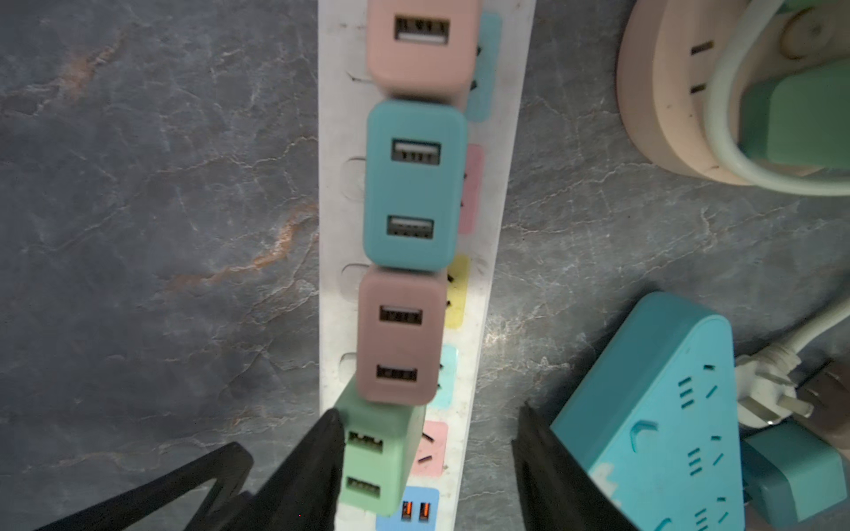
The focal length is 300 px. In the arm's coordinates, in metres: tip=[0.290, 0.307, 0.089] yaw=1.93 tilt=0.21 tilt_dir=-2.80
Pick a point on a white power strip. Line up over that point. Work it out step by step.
White power strip: pixel (346, 259)
Where the gripper would land: (427, 318)
Gap right in the picture ≈ -0.039 m
Gap up in the picture ≈ 0.037 m
Picture right, in the arm's axes = (cos(yaw), sin(yaw)) = (cos(1.93), sin(1.93)) = (-0.352, 0.936)
Picture up, in the arm's axes = (-sin(yaw), cos(yaw)) = (-0.936, -0.352)
Move = gap right × picture right + gap up × picture up = -0.039 × (-0.352, 0.936) + 0.037 × (-0.936, -0.352) = (-0.021, -0.050) m
Target = tip + move = (0.290, 0.307) + (-0.021, -0.050) = (0.269, 0.257) m
Distance to move = √((-0.021)² + (-0.050)²) = 0.054 m
Lined up before moving (within 0.02 m)? 0.054 ≥ 0.02, so no
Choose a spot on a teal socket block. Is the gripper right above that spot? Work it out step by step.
Teal socket block: pixel (417, 133)
Where the gripper would land: (427, 318)
Gap right in the picture ≈ -0.004 m
Gap up in the picture ≈ 0.084 m
Picture right, in the arm's axes = (cos(yaw), sin(yaw)) = (cos(1.93), sin(1.93)) = (-0.352, 0.936)
Picture up, in the arm's axes = (-sin(yaw), cos(yaw)) = (-0.936, -0.352)
Move = gap right × picture right + gap up × picture up = -0.004 × (-0.352, 0.936) + 0.084 × (-0.936, -0.352) = (-0.077, -0.033) m
Target = tip + move = (0.290, 0.307) + (-0.077, -0.033) = (0.213, 0.274) m
Distance to move = √((-0.077)² + (-0.033)²) = 0.084 m
Lined up (within 0.02 m)? 0.084 ≥ 0.02, so no
